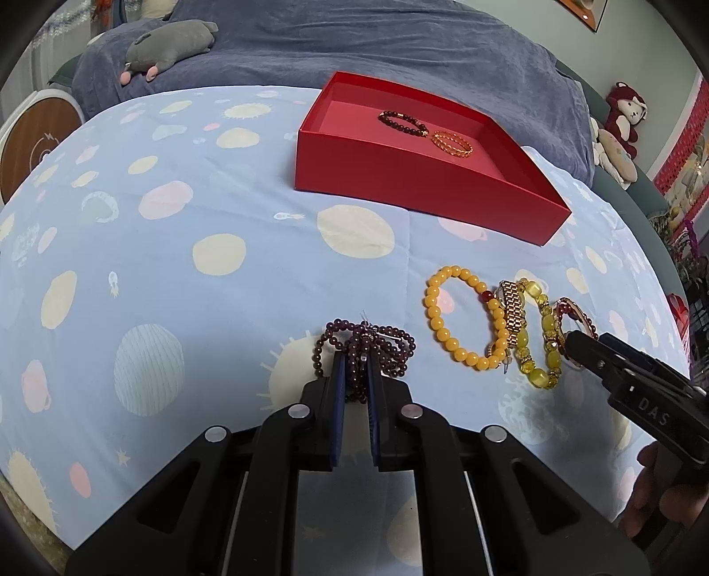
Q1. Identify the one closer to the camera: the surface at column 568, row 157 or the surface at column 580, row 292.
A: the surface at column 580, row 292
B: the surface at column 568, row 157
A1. A

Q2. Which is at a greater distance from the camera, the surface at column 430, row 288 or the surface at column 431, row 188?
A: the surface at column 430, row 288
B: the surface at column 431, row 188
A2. B

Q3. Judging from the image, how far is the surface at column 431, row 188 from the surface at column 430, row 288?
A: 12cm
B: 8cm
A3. B

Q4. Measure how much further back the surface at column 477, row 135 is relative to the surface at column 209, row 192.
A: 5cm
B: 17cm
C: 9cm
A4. B

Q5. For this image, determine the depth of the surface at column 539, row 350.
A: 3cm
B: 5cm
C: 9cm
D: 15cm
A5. D

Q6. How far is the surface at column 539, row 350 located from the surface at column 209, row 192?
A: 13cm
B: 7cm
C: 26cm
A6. C

